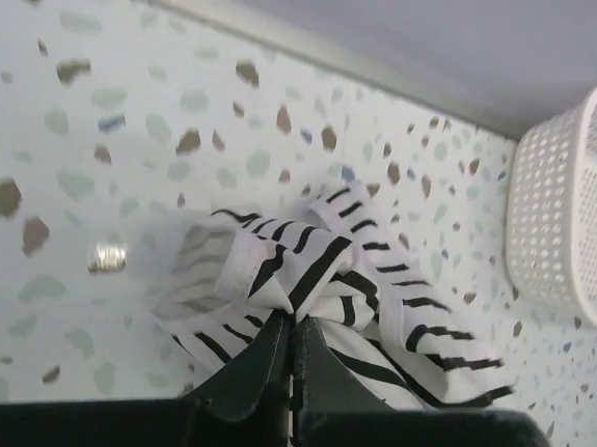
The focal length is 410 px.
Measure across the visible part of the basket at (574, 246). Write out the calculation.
Actual size: about 19.1 cm
Edges: (574, 109), (574, 312)
Apparent size = 312 - 109 = 203 px
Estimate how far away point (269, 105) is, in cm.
29.4
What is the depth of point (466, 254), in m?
0.405
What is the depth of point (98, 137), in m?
0.237
